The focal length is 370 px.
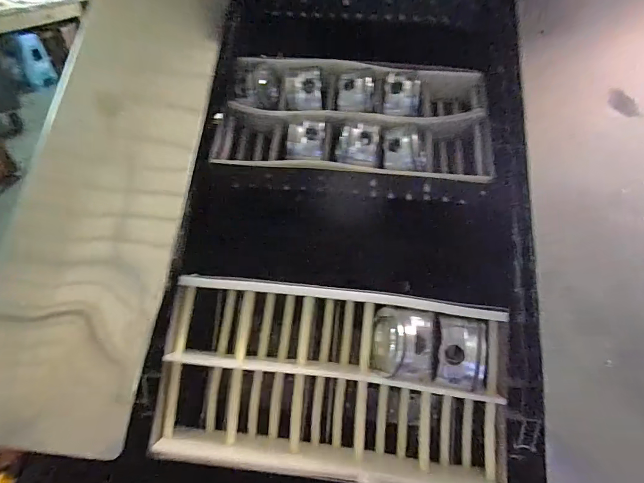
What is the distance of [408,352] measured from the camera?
445mm

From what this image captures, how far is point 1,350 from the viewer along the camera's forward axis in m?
0.423

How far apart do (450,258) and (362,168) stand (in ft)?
0.685

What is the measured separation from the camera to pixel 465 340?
44.1cm

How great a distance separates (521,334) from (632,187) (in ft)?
0.727

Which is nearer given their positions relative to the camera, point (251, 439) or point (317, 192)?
point (251, 439)

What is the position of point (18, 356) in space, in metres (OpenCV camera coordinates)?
(-0.351, 0.132, 0.432)

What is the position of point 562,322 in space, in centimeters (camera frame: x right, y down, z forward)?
(27.0, 9.1, 42.0)

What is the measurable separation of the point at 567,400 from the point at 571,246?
0.553 feet

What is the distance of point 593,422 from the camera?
15.32 inches

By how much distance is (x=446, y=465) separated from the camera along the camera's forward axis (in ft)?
1.611

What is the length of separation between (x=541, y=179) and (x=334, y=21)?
0.543 meters

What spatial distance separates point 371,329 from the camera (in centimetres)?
49.5

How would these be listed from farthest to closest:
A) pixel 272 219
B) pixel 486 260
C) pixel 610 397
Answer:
pixel 272 219 → pixel 486 260 → pixel 610 397

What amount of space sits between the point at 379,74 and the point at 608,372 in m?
0.517

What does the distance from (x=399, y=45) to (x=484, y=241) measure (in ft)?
1.535

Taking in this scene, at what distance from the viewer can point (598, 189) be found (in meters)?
0.445

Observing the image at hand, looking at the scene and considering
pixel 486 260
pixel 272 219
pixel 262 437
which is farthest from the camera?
pixel 272 219

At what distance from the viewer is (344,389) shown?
0.512 metres

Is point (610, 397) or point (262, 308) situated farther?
point (262, 308)

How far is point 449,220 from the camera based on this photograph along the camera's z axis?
605mm

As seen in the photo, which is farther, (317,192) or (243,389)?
(317,192)

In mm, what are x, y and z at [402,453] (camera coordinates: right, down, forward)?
(107, 280, 493)
